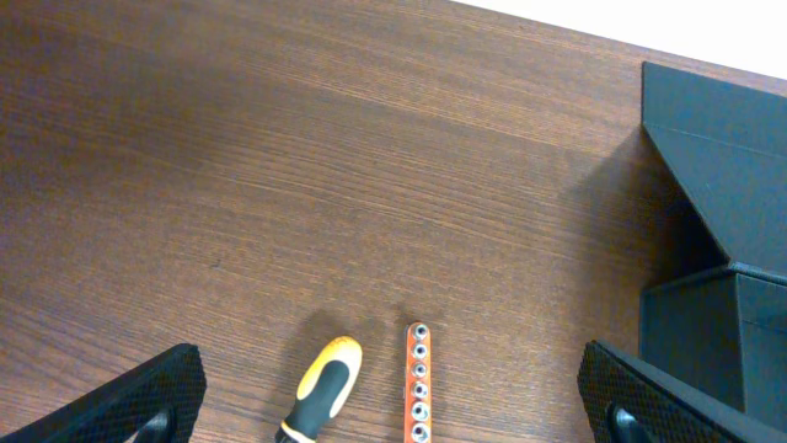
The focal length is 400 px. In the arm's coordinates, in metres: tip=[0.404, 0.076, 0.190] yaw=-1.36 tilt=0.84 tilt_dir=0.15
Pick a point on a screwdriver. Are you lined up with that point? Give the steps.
Screwdriver: pixel (332, 374)
Spot straight below the gripper: (371, 375)
Offset right in the picture ≈ -0.025 m
Offset up in the picture ≈ 0.000 m
Picture right, in the arm's axes = (cos(yaw), sin(yaw)) = (cos(-1.36), sin(-1.36)) = (0.209, -0.978)
Picture up, in the arm's axes = (-sin(yaw), cos(yaw)) = (0.978, 0.209)
Move = offset right × picture right + offset up × picture up = -0.025 × (0.209, -0.978) + 0.000 × (0.978, 0.209) = (-0.005, 0.024) m
Goal = tip + move = (0.404, 0.076) + (-0.005, 0.024) = (0.399, 0.100) m
Distance to move = √((-0.005)² + 0.024²) = 0.025 m
Lined up (within 0.02 m)? 0.025 ≥ 0.02, so no
